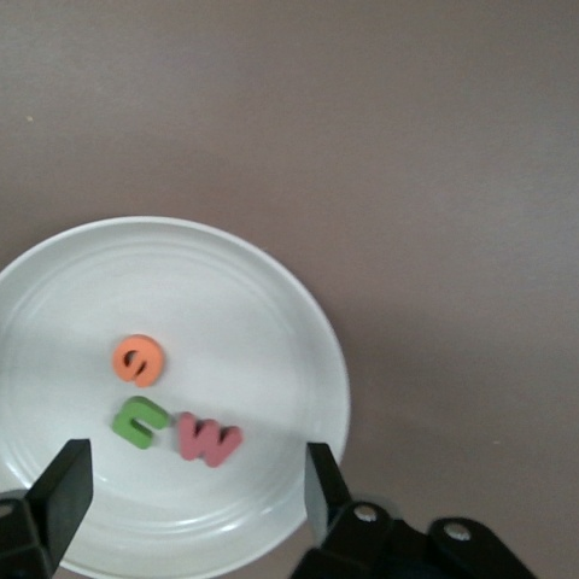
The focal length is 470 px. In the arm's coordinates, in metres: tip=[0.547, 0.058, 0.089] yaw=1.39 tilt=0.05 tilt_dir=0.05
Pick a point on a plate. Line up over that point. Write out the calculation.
Plate: at (255, 362)
Where the gripper would land: (208, 375)
Gap right in the picture: about 0.025 m
Gap up in the picture: about 0.007 m
Picture right, in the arm's axes = (cos(yaw), sin(yaw)) = (cos(1.39), sin(1.39)) = (0.180, 0.984)
Picture up, in the arm's axes = (-sin(yaw), cos(yaw)) = (-0.984, 0.180)
Move = gap right * picture right + gap up * picture up = 0.025 * (0.180, 0.984) + 0.007 * (-0.984, 0.180) = (-0.002, 0.026) m
Goal = tip + move = (0.547, 0.058) + (-0.002, 0.026) = (0.545, 0.084) m
Length of the move = sqrt((-0.002)^2 + 0.026^2) = 0.026 m
Lined up to begin with (within 0.02 m)? 0.026 >= 0.02, so no
